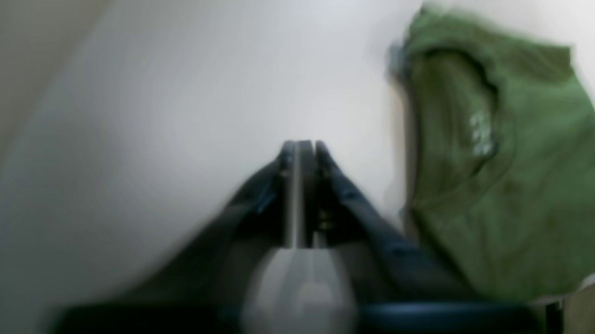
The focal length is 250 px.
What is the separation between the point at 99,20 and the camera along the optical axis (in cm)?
18.9

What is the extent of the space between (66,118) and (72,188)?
1.95 inches

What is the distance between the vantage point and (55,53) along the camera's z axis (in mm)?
177

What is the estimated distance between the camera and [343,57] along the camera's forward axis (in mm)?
239

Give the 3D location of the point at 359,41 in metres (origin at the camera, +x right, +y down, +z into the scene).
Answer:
(0.055, -0.125, 0.244)

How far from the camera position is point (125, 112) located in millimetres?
184

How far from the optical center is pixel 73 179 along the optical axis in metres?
0.169

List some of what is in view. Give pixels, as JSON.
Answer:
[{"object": "t-shirt", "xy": [502, 186]}]

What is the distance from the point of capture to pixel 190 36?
0.206 metres

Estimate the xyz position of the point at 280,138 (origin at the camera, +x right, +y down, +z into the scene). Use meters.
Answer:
(-0.019, -0.026, 0.213)

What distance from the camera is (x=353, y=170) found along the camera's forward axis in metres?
0.221

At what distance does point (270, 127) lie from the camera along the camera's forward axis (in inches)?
8.36

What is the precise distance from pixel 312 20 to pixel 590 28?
39.7 cm

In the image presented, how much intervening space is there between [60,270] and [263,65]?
0.675 feet

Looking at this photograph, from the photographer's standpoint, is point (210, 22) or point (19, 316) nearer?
point (19, 316)

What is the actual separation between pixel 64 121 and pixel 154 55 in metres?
0.078

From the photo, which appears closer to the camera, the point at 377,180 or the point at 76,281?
the point at 76,281
